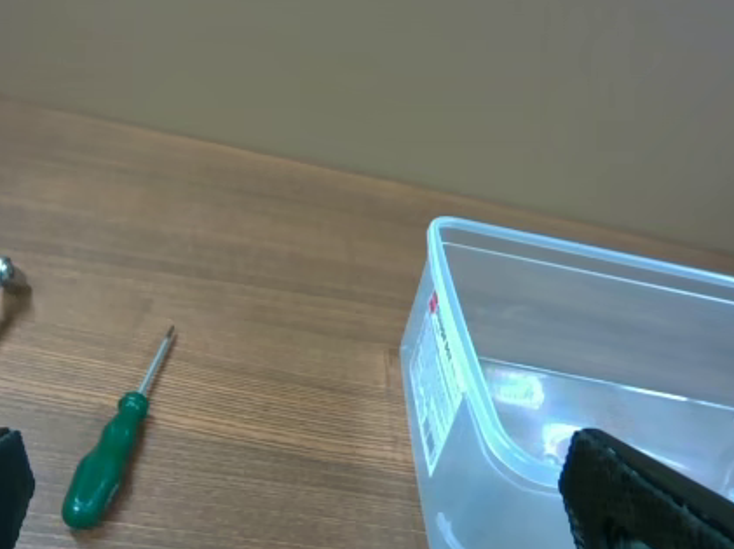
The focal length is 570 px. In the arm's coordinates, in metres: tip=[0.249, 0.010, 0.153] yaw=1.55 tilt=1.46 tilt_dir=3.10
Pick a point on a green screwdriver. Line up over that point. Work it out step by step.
Green screwdriver: pixel (100, 471)
Where the gripper would land: below the picture
Offset right in the picture ≈ -0.057 m
Offset up in the picture ≈ 0.096 m
Picture right, in the arm's axes = (cos(yaw), sin(yaw)) = (cos(1.55), sin(1.55)) = (0.021, 1.000)
Picture up, in the arm's axes = (-sin(yaw), cos(yaw)) = (-1.000, 0.021)
Move = offset right × picture right + offset up × picture up = -0.057 × (0.021, 1.000) + 0.096 × (-1.000, 0.021) = (-0.097, -0.055) m
Target = tip + move = (0.249, 0.010) + (-0.097, -0.055) = (0.152, -0.045) m
Length of the move = √((-0.097)² + (-0.055)²) = 0.112 m
Lined up before the move (within 0.02 m)? 0.112 ≥ 0.02, so no
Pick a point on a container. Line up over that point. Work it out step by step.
Container: pixel (572, 335)
Where the gripper would land: below the picture
Offset right in the picture ≈ 0.213 m
Offset up in the picture ≈ 0.226 m
Picture right, in the arm's axes = (cos(yaw), sin(yaw)) = (cos(1.55), sin(1.55)) = (0.021, 1.000)
Picture up, in the arm's axes = (-sin(yaw), cos(yaw)) = (-1.000, 0.021)
Move = offset right × picture right + offset up × picture up = 0.213 × (0.021, 1.000) + 0.226 × (-1.000, 0.021) = (-0.222, 0.218) m
Target = tip + move = (0.249, 0.010) + (-0.222, 0.218) = (0.027, 0.228) m
Length of the move = √((-0.222)² + 0.218²) = 0.311 m
Lined up before the move (within 0.02 m)? 0.311 ≥ 0.02, so no
